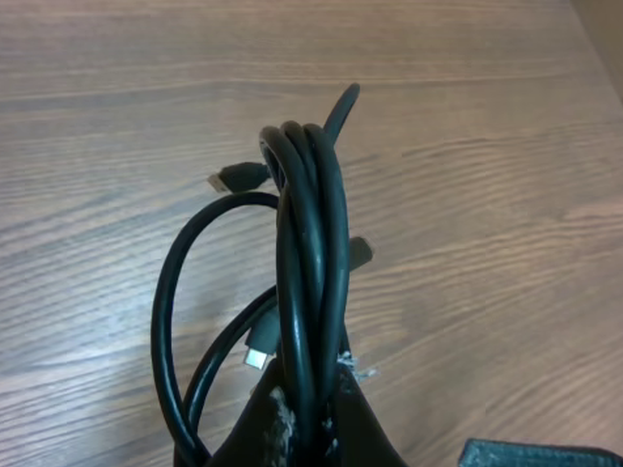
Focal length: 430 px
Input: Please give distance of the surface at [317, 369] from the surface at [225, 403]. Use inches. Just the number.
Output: 11.2
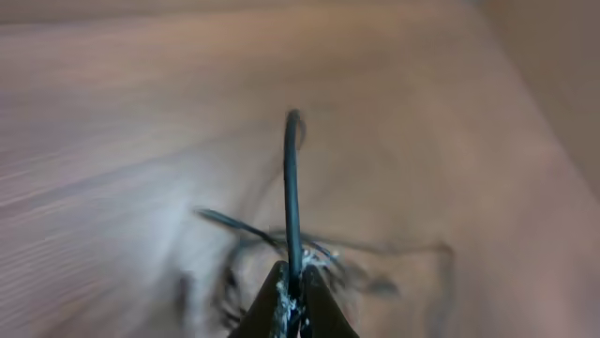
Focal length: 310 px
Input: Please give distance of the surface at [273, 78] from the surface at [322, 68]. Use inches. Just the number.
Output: 3.2
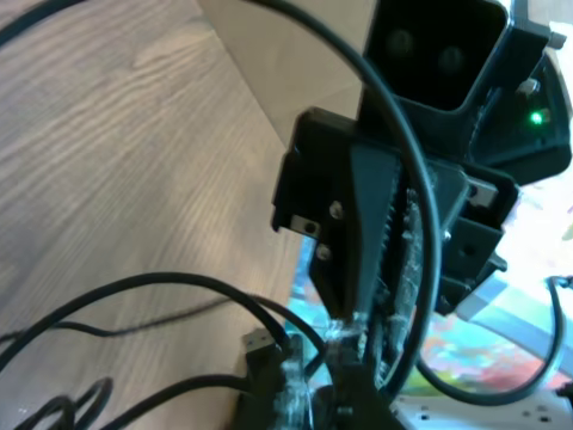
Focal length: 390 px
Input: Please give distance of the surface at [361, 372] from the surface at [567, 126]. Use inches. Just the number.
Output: 8.0
